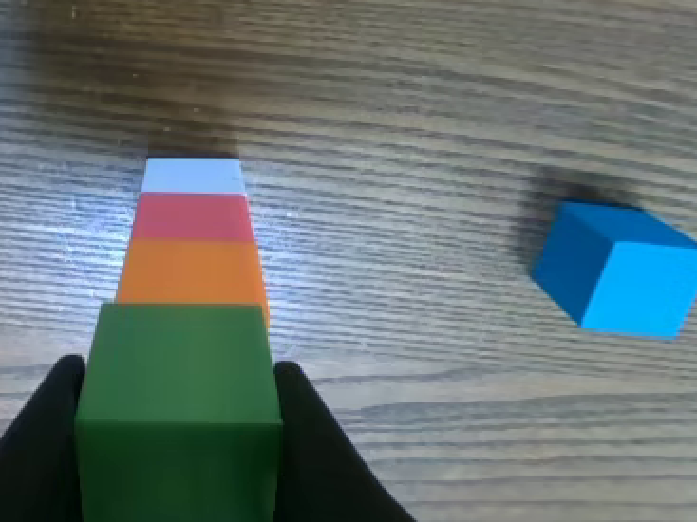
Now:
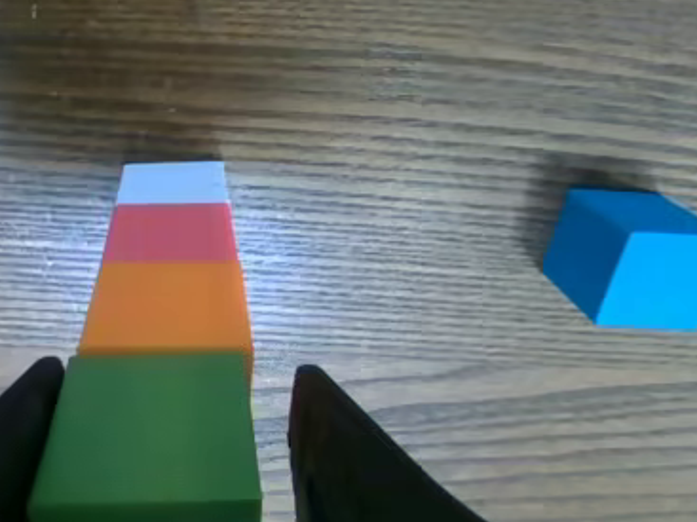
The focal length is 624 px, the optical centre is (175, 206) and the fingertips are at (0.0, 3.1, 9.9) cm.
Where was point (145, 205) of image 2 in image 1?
[169, 193]
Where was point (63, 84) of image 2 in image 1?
[96, 80]
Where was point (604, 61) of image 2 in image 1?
[596, 84]
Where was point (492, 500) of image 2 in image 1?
[479, 501]
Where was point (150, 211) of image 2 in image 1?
[174, 198]
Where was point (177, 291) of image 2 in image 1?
[202, 265]
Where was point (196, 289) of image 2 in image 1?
[217, 261]
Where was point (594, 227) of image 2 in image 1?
[582, 238]
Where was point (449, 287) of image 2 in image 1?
[445, 290]
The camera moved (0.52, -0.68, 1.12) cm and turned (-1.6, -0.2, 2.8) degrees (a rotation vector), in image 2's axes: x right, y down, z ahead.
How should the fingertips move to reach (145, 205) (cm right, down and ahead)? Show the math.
In image 1: (169, 193)
Lens distortion: small
Without the rotation = (169, 193) rotated by (1.6, 0.2, -2.8) degrees = (170, 176)
Parallax in y = 176 - 205 = -29 px
Pixels from centre = 176 - 206 = -30 px
Depth = (focal length · move down - pixels from centre · move ahead) / parallax = (624 · (-0.68) - (-30) · 1.12) / (-29) = (-424.32 - (-33.6)) / (-29) = -390.72 / (-29) = 13.5 cm
Right of the camera = (x - centre x) · depth / focal length = (145 - 175) · 13.5 / 624 = -0.6 cm
Down from the camera = (y - centre y) · depth / focal length = (205 - 206) · 13.5 / 624 = 0.0 cm
Offset = (right, down, depth) - fingertips = (-0.6, 0.0, 13.5) - (0.0, 3.1, 9.9) = (-0.6, -3.1, 3.6) cm
Between the fingers? no
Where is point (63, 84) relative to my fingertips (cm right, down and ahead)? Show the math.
In image 1: (96, 80)
Lens distortion: small
Without the rotation = (96, 80) rotated by (1.6, 0.2, -2.8) degrees = (91, 66)
Parallax in x = 91 - 63 = 28 px
Pixels from centre = 91 - 175 = -84 px
Depth = (focal length · move right - pixels from centre · move ahead) / parallax = (624 · 0.52 - (-84) · 1.12) / 28 = (324.48 - (-94.08)) / 28 = 418.56 / 28 = 14.9 cm
Right of the camera = (x - centre x) · depth / focal length = (63 - 175) · 14.9 / 624 = -2.7 cm
Down from the camera = (y - centre y) · depth / focal length = (84 - 206) · 14.9 / 624 = -2.9 cm
Offset = (right, down, depth) - fingertips = (-2.7, -2.9, 14.9) - (0.0, 3.1, 9.9) = (-2.7, -6.0, 5.0) cm
Between the fingers? no
